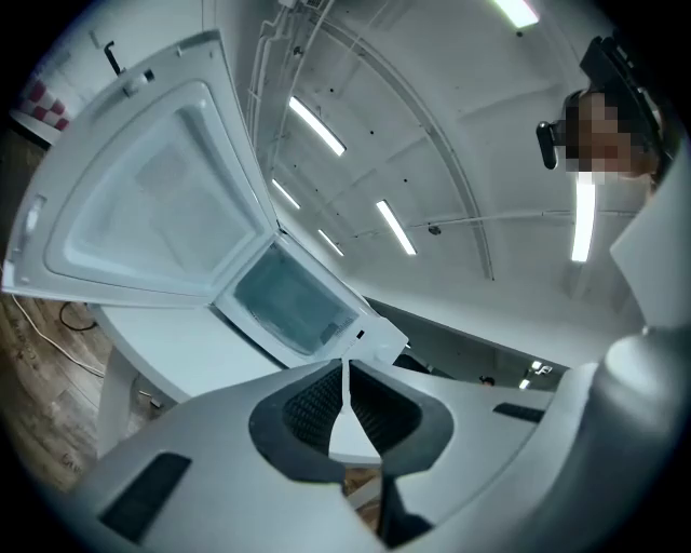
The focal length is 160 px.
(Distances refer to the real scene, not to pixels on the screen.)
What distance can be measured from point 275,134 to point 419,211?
12.610ft

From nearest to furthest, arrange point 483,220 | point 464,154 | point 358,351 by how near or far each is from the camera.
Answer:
1. point 358,351
2. point 464,154
3. point 483,220

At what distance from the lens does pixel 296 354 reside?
1.138 ft

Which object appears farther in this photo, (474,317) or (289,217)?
(289,217)

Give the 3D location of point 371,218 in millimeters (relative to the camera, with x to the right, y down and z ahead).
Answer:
(632, -1480, 3948)

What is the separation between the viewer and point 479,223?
2.082 metres

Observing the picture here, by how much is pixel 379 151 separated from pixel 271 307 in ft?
10.268

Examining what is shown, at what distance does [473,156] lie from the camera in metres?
1.484

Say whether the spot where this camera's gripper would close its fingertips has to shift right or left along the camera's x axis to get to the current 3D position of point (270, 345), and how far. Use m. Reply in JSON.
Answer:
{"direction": "left", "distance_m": 0.176}

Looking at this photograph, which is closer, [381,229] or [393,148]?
[393,148]

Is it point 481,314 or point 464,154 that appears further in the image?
point 481,314

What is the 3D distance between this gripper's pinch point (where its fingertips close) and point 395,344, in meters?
0.300

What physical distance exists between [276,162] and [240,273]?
18.090ft

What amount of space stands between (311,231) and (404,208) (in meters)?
3.279

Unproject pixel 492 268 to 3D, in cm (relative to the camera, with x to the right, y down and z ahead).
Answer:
(273.5, -16.5, 244.9)

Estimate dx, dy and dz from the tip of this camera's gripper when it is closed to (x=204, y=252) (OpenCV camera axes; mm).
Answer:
(-226, -92, 92)

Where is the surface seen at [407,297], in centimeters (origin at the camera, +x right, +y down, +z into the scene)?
(148.9, 50.2, 384.0)

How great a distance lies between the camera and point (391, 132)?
2.019 metres

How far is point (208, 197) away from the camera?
0.149 metres

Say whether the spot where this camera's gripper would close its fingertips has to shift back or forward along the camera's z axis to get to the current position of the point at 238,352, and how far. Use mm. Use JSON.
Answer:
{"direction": "forward", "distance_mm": 154}

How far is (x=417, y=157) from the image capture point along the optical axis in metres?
2.128

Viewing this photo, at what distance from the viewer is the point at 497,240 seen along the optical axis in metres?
2.051

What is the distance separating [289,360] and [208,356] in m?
0.176

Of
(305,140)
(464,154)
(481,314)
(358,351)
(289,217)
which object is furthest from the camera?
(289,217)

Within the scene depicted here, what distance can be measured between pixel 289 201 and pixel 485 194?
529.4 centimetres

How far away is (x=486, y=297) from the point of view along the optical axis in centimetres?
262.0

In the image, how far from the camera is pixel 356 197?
12.112 ft
